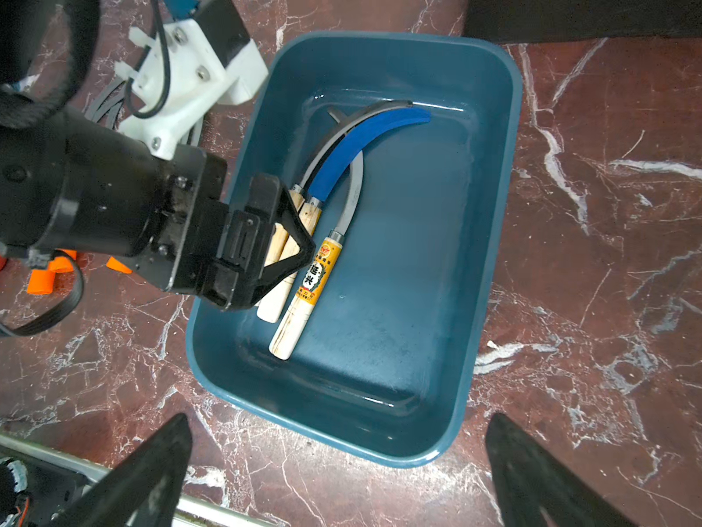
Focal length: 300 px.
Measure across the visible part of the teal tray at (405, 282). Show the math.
Physical size ≈ 35.6 cm
Edges: (311, 439), (399, 33)
Apparent size = √((399 - 311)² + (439 - 33)²) = 415 px
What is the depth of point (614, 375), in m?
0.266
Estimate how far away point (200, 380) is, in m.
0.264
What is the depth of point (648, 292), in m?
0.272
